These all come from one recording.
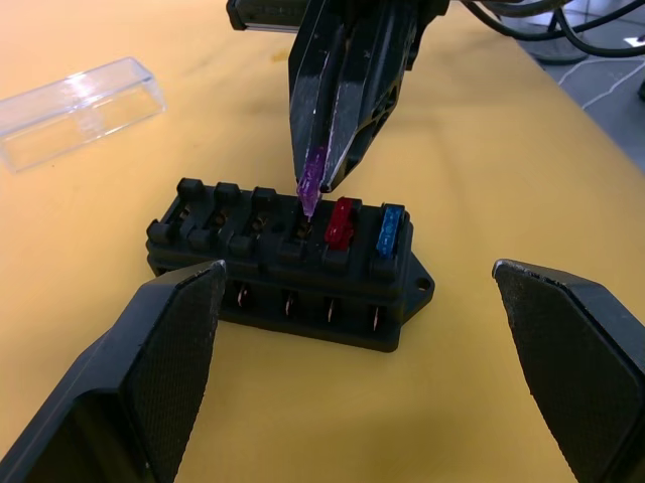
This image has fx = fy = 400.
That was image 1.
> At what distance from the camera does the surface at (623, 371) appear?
About 0.058 meters
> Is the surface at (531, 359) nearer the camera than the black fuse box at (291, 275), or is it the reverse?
The surface at (531, 359)
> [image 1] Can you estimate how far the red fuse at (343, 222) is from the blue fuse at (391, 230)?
About 0.016 meters
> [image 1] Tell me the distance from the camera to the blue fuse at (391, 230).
About 0.126 meters
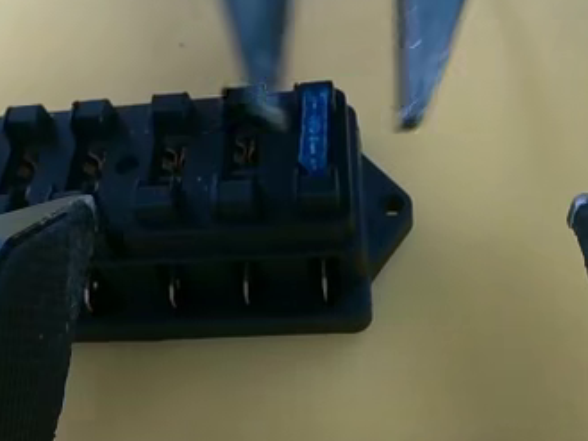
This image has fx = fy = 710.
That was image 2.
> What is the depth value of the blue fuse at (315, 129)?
About 0.129 meters
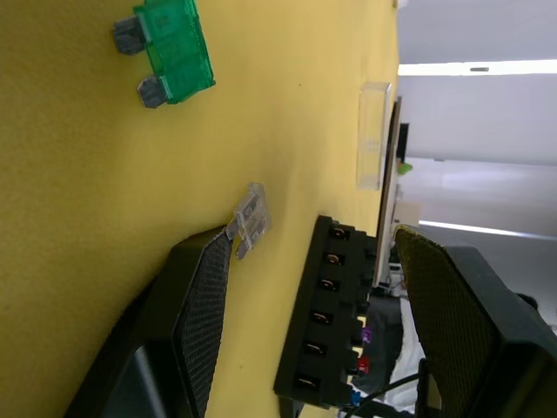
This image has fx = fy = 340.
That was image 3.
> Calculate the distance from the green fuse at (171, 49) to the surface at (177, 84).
About 0.006 meters
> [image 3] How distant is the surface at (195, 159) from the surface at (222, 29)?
About 0.033 meters
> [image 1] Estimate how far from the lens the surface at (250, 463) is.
About 0.105 meters
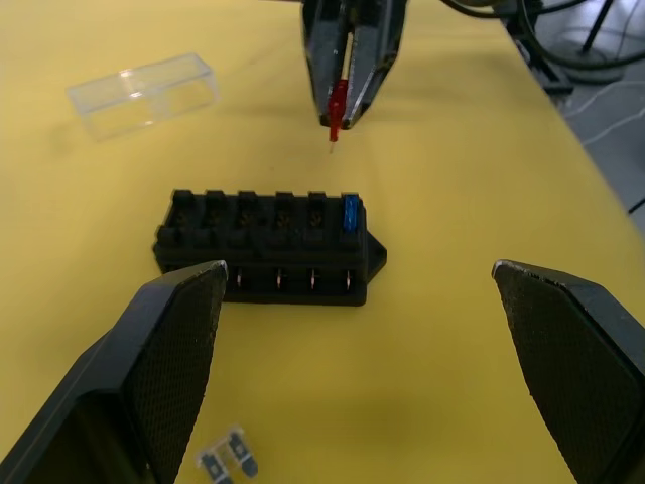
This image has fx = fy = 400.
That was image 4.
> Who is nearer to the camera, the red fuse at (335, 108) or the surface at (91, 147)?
The red fuse at (335, 108)
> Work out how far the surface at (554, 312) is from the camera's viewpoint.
About 0.076 meters
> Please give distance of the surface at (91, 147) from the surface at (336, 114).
About 0.162 meters
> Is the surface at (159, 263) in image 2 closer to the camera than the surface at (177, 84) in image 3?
No
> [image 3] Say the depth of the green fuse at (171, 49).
About 0.063 meters
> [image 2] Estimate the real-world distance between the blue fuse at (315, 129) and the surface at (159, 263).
About 0.039 meters
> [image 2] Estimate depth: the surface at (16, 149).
About 0.146 meters
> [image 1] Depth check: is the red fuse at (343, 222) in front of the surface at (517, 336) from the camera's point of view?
No
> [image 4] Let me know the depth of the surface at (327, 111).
About 0.168 meters
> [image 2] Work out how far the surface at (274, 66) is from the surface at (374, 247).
About 0.042 meters
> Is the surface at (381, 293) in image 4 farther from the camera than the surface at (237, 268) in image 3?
Yes
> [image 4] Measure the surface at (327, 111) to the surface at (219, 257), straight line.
About 0.076 meters
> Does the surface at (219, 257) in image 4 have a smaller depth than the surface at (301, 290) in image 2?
No
